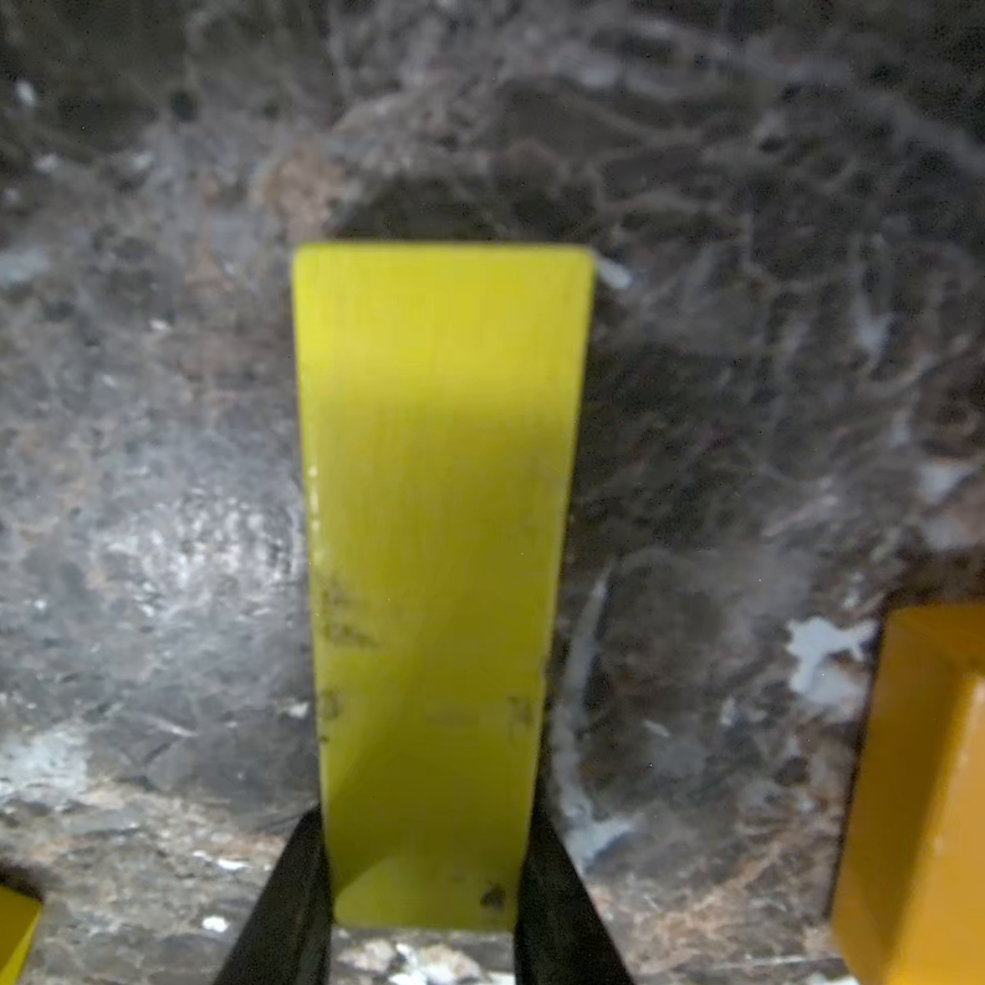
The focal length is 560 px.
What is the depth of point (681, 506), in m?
0.074
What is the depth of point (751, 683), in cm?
8.3
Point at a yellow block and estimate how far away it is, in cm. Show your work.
Pixel: (439, 499)
Edges: (310, 586), (555, 586)
Apparent size = 555 - 310 = 245 px
True size: about 2.8 cm
Depth = focal length * true size / apparent size = 560 * 2.8 / 245 = 6.4 cm
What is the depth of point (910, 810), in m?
0.076
